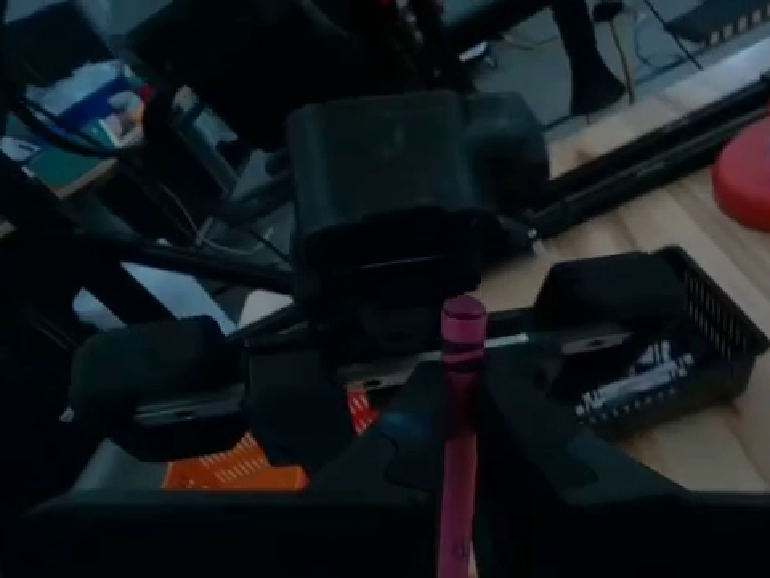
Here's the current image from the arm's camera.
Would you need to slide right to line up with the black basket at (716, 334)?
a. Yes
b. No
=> a
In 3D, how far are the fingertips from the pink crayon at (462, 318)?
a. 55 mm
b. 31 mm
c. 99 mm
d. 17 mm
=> d
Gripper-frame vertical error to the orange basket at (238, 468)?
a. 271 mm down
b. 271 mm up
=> a
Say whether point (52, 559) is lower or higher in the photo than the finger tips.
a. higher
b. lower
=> b
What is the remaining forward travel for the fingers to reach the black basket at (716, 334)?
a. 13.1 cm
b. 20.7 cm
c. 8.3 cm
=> b
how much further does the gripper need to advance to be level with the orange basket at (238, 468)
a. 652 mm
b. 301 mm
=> b
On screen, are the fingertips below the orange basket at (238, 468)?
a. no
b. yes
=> a
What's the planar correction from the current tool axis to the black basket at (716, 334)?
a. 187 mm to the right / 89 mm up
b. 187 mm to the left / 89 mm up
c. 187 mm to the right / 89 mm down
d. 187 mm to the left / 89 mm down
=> c
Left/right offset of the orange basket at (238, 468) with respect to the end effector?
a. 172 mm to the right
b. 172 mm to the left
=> b
